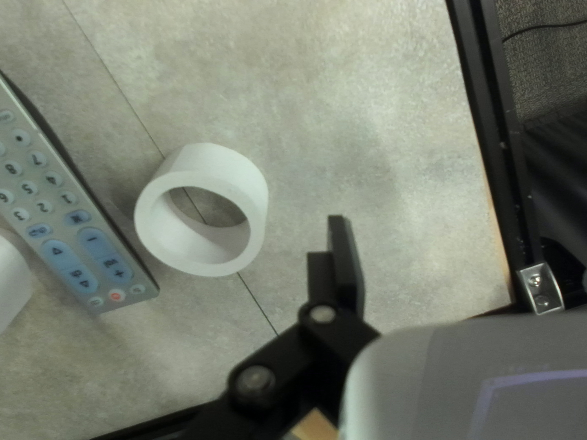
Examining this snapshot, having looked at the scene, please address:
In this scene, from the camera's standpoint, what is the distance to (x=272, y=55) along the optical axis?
22.4cm

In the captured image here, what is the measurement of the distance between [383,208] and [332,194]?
0.033 m

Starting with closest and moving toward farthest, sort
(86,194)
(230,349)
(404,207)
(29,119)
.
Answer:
(29,119), (86,194), (404,207), (230,349)

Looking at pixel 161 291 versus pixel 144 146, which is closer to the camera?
pixel 144 146

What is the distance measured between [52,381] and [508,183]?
354mm

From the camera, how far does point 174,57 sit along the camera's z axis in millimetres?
225

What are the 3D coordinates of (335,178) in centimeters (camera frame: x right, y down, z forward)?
(2.5, -2.4, 25.7)

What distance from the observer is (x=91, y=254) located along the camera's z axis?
0.842 ft

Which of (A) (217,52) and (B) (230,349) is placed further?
(B) (230,349)

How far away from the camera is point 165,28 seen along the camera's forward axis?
0.218 metres

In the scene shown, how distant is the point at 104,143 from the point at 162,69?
5.4 cm

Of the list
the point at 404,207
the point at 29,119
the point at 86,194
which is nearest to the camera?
the point at 29,119

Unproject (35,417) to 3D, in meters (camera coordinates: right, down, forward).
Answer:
(-0.207, 0.160, 0.360)

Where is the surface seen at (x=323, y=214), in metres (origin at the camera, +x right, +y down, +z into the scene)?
(0.018, -0.004, 0.268)

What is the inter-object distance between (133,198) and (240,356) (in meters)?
0.142

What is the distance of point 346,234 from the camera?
0.445 ft

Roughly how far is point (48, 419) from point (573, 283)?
41.3 centimetres

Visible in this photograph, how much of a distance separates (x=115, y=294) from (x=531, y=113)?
1128 mm

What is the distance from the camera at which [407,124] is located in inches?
9.46

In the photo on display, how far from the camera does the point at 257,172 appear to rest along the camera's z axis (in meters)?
0.249

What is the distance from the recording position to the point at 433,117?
23.8 centimetres

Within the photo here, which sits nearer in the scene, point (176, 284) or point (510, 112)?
point (510, 112)

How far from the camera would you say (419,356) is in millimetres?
78
